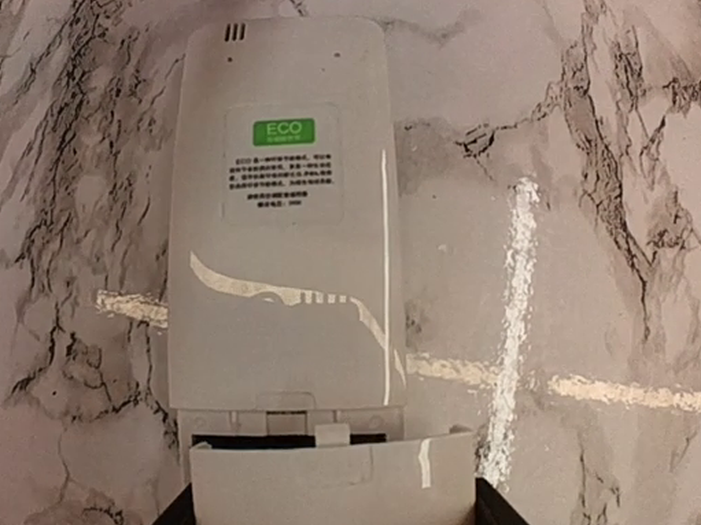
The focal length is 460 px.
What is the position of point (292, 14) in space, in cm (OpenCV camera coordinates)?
(-1.9, -8.3, 13.9)

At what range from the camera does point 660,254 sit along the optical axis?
12.9 centimetres

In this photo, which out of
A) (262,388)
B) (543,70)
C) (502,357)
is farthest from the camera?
(543,70)

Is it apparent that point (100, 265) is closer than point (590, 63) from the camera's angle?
Yes

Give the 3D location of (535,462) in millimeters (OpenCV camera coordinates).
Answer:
(51, 55, 113)

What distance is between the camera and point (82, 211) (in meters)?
0.121

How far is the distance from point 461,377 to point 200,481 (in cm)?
7.1

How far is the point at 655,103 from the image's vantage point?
0.466 ft

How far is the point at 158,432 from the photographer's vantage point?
0.358 feet

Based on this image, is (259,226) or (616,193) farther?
(616,193)

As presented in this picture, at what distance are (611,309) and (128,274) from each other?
0.459ft

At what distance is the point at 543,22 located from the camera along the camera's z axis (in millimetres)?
146

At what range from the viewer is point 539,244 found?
126 millimetres

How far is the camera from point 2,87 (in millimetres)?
129

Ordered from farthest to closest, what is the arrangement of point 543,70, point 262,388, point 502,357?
point 543,70 > point 502,357 > point 262,388

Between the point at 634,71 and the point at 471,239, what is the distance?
10.2cm

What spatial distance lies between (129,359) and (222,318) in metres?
0.035

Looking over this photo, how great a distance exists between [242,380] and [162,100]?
3.52 inches

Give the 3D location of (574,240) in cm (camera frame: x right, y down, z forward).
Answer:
(6.7, -0.7, 12.7)

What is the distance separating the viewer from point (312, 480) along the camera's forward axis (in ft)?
0.249

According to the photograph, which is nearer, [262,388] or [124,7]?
[262,388]

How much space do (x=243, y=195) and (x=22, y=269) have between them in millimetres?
77

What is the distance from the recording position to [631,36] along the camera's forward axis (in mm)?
149
